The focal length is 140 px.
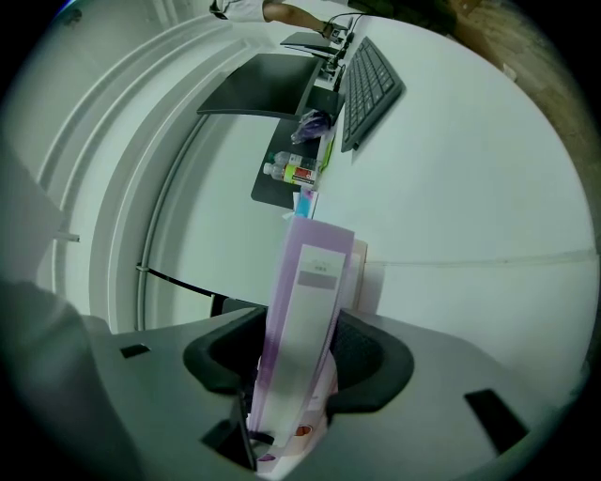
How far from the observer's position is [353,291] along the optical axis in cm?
12.2

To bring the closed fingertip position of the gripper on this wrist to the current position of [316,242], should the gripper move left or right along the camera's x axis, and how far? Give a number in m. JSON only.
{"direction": "right", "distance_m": 0.018}

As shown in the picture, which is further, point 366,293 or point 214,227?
point 214,227

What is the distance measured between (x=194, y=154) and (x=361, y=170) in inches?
46.99

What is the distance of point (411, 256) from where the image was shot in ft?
0.252

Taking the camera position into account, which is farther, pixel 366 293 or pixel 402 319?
pixel 366 293

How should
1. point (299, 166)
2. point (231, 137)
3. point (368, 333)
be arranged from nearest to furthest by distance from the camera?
point (368, 333) < point (299, 166) < point (231, 137)

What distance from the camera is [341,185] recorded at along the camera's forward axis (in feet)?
0.819

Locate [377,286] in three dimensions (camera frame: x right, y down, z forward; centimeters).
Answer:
(6.3, 3.9, 10.2)

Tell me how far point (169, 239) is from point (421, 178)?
113.6cm

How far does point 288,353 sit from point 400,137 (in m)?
0.199

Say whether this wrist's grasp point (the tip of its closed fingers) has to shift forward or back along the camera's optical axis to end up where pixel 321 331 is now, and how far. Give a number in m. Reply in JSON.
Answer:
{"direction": "back", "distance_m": 0.027}

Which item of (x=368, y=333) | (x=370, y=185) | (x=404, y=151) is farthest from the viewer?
(x=370, y=185)

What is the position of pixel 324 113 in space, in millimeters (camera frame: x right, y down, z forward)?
(112, -545, 498)

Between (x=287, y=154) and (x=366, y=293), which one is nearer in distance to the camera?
(x=366, y=293)

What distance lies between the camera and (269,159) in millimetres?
547

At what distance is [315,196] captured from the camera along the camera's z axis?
463 millimetres

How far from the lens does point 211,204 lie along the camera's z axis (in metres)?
0.794

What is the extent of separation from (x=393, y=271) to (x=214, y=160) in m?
1.142

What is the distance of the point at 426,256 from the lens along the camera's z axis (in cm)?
6.5

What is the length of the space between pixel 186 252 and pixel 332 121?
102.2 cm

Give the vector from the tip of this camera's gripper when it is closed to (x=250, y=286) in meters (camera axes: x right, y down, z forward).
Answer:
(-0.273, 0.225, 0.662)

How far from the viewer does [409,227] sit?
0.083 metres

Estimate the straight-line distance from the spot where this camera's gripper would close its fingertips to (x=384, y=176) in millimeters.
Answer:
147

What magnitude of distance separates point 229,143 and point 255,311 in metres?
1.168

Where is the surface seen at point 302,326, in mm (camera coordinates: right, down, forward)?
(2, 55, 79)

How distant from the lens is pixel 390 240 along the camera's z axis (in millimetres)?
101
